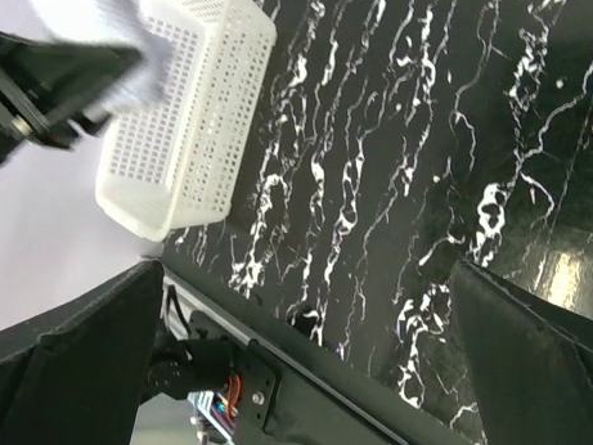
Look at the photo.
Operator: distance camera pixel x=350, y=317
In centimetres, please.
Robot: 50.6cm
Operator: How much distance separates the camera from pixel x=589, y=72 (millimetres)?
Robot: 364mm
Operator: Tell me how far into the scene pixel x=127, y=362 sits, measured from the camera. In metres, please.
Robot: 0.123m
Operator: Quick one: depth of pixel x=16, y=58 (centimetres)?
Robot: 34.1cm
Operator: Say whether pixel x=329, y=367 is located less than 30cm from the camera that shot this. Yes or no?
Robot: No
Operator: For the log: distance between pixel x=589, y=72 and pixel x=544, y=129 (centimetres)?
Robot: 5.1cm
